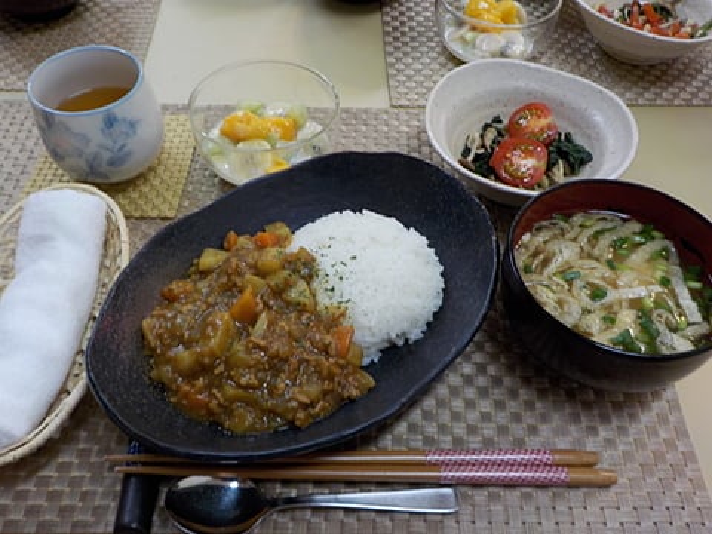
Operator: Longest visible extent of the wooden chopstick at column 396, row 467? Use a full sentence.
Robot: The object referred to as the wooden chopstick at column 396, row 467 is roughly 0.240 meters long.
Operator: I'm curious how wide the ceramic cup with blue pattern is. Use a full sentence.
Robot: The ceramic cup with blue pattern is approximately 0.083 meters in width.
Operator: How long is the white salad bowl at column 516, row 91 in actual size? Use a full sentence.
Robot: End to end, the white salad bowl at column 516, row 91 spans about 0.133 meters.
Operator: i need the depth for the straw coaster at column 144, row 186
Use a full sentence.
Robot: The straw coaster at column 144, row 186 is at a depth of 0.564 meters.
Operator: closest to cam between the wooden chopstick at column 396, row 467 and the white salad bowl at column 516, row 91? Use a full sentence.
Robot: The nearer to the camera, of the wooden chopstick at column 396, row 467 and the white salad bowl at column 516, row 91, is the wooden chopstick.
Operator: distance from the white salad bowl at column 516, row 91 to the straw coaster at column 144, row 186? Use a full sentence.
Robot: Taking depth into account, the white salad bowl at column 516, row 91 and the straw coaster at column 144, row 186 are 0.242 meters apart.
Operator: Estimate the camera's range to the ceramic cup with blue pattern. Use a full sentence.
Robot: Seen from the camera, the ceramic cup with blue pattern lies at a depth of 0.516 meters.
